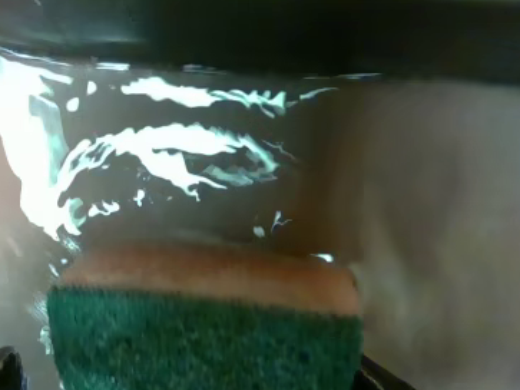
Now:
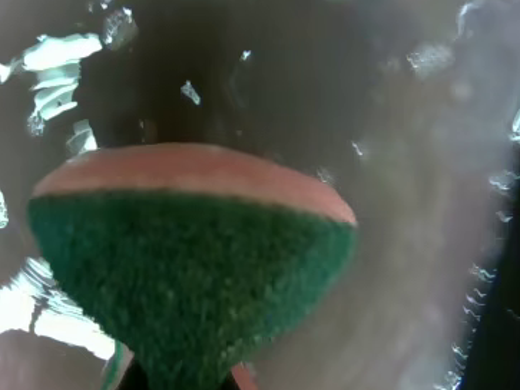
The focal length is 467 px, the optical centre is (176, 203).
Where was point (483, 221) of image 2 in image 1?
out of view
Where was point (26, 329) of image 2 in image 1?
out of view
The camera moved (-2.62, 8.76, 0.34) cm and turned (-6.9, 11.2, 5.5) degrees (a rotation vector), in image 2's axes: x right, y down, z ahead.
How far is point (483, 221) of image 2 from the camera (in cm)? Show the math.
Same point in image 1: out of view, so can't triangulate
Depth by eye ≈ 13.8 cm
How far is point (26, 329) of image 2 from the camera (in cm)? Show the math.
Same point in image 1: out of view, so can't triangulate
Depth by eye ≈ 14.4 cm
